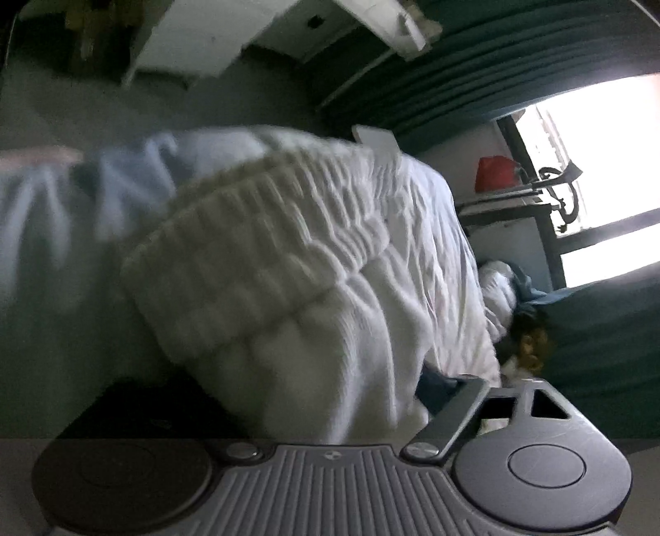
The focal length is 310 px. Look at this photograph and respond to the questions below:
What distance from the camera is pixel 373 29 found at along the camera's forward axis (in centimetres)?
94.3

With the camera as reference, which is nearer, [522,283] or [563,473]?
[563,473]

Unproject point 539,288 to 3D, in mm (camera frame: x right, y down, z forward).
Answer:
(1174, 14, 1471)

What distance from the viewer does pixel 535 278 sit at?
147.3cm

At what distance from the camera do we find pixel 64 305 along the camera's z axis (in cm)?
7.7

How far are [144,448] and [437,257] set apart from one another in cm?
43.5

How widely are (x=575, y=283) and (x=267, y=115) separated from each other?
6.359 feet

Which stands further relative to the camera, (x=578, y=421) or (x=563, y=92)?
(x=563, y=92)

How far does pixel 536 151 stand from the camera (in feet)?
4.688

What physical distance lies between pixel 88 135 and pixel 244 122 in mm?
685

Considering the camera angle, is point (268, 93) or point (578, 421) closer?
point (578, 421)

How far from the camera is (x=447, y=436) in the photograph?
0.065 m

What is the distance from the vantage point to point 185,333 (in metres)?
0.097

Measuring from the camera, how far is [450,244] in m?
0.488

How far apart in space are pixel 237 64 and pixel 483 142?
4.421ft

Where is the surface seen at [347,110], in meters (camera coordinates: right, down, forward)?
(0.091, -1.005, 1.574)

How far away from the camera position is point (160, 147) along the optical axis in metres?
0.136
